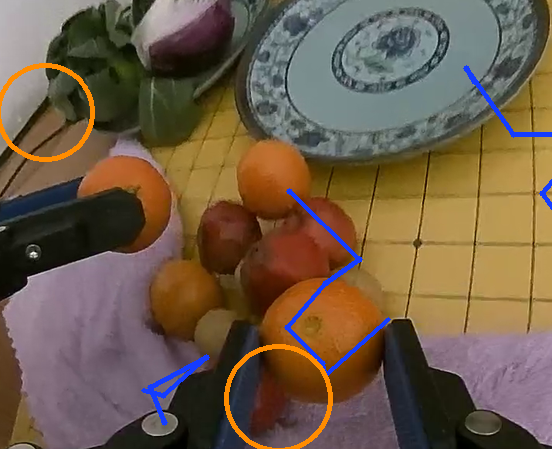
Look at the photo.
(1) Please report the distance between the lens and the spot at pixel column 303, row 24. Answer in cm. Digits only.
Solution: 28.7
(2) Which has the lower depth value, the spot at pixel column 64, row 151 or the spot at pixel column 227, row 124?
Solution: spot at pixel column 227, row 124
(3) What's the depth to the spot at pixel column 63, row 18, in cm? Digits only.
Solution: 43.0
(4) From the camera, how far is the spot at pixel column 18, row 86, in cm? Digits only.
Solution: 45.5
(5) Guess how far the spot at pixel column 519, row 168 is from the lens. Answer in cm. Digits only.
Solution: 17.9
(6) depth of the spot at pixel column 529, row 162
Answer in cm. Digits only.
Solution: 17.8
